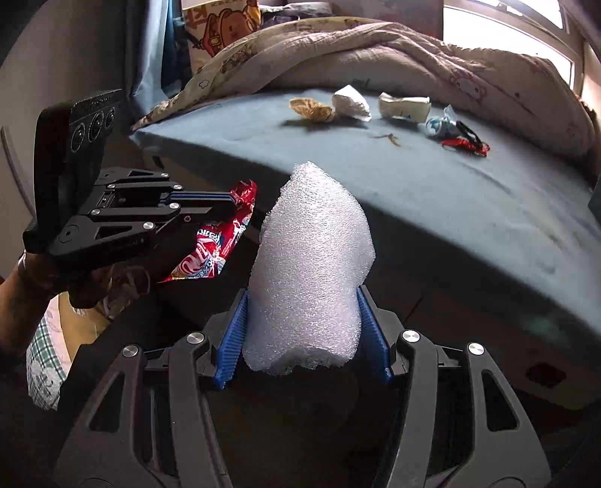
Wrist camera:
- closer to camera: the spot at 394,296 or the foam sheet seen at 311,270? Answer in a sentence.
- Between the foam sheet seen at 311,270 and the spot at 394,296, the nearer to the camera turns out to be the foam sheet seen at 311,270.
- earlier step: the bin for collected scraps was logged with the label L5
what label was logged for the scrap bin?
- the scrap bin was logged as L5.
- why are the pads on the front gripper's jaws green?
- they're actually blue, not green
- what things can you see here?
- there are two black grippers, a piece of white foam, a red wrapper, some crumpled scraps, a bed with a blue cover, a patterned quilt and a window.
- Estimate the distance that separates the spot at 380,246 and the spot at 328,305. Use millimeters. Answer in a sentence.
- The direct distance between the spot at 380,246 and the spot at 328,305 works out to 97 millimetres.
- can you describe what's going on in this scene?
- a gripper with blue pads is holding a piece of white foam in front of a bed with a blue cover. off to the left, a second hand-held gripper has a shiny red wrapper in its jaws. a few crumpled bits lie on the bed, with a bunched-up patterned quilt behind them near a window.
